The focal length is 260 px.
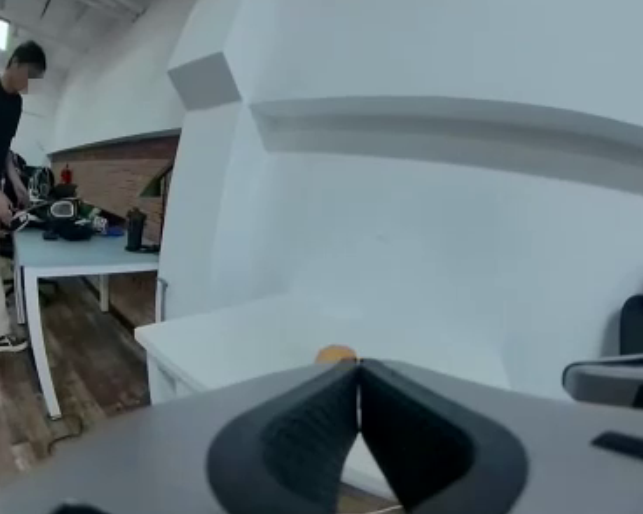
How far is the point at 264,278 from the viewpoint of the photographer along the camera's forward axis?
1.144m

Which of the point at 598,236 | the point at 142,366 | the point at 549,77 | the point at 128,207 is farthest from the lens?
the point at 128,207

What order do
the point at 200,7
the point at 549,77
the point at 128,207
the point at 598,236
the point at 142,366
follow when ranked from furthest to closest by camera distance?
the point at 128,207 > the point at 142,366 > the point at 200,7 > the point at 598,236 > the point at 549,77

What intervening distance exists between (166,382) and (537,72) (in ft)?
4.259

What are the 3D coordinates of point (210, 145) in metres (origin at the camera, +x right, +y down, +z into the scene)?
(-0.484, -0.461, 1.046)

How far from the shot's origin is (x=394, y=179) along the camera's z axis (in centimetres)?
86.4

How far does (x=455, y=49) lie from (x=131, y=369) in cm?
224.5

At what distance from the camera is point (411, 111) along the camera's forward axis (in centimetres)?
76.5

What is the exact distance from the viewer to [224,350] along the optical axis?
583 millimetres

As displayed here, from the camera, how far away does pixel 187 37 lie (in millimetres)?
932

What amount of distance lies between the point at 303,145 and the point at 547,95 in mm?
889

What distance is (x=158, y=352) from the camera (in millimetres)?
523

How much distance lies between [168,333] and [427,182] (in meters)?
0.862

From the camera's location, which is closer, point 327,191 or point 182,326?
point 182,326

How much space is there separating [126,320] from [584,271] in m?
2.691

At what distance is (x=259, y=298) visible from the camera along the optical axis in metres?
1.163

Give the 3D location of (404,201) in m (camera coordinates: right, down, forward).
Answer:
(0.280, -0.187, 0.850)

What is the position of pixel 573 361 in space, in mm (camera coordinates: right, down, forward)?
(790, 364, 599)

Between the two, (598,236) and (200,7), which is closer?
(598,236)

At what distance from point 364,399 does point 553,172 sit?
926mm

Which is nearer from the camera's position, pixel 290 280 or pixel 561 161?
pixel 561 161

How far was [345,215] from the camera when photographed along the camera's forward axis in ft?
3.139

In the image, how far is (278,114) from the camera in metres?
1.036
